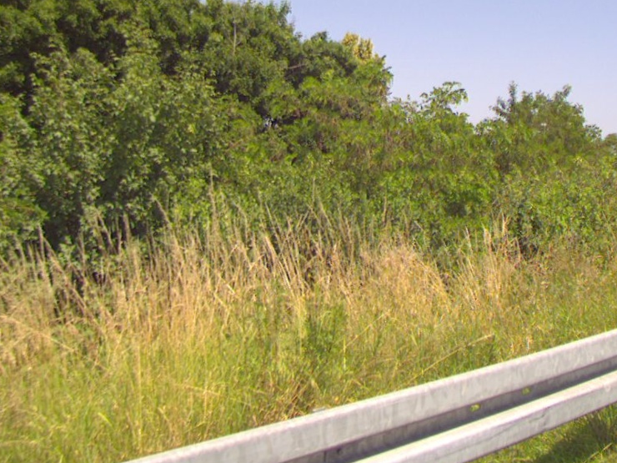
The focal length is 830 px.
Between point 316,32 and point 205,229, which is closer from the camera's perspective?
point 205,229

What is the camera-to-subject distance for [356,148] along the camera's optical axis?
9632 millimetres

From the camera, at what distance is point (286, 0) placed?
42088 mm

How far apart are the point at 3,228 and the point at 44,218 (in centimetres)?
60

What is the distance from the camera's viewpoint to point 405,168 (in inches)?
422

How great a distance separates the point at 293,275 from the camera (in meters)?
8.25

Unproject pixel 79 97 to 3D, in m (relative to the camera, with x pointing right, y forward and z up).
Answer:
(-2.18, 7.87, 1.24)

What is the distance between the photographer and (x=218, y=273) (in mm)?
6809

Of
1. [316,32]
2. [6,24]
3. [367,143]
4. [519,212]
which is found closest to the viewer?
[367,143]

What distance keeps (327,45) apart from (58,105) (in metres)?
34.7

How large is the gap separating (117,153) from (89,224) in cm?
69

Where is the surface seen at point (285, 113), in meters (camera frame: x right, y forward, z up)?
(-0.32, 11.56, 1.61)

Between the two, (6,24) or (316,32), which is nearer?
(6,24)

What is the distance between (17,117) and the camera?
779cm

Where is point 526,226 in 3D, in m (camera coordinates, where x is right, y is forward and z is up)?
(2.85, 10.78, 0.07)

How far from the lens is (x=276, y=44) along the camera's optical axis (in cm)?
4133

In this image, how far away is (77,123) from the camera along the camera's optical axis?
769 cm

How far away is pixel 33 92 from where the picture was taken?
8.26 meters

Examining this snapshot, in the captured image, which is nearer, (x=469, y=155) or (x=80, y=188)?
(x=80, y=188)

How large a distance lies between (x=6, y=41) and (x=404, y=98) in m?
22.3

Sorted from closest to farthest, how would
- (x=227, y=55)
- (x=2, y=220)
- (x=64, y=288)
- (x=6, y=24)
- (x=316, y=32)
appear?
(x=2, y=220) < (x=64, y=288) < (x=6, y=24) < (x=227, y=55) < (x=316, y=32)

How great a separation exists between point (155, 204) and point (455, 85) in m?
5.18

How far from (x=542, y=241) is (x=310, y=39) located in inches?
1323
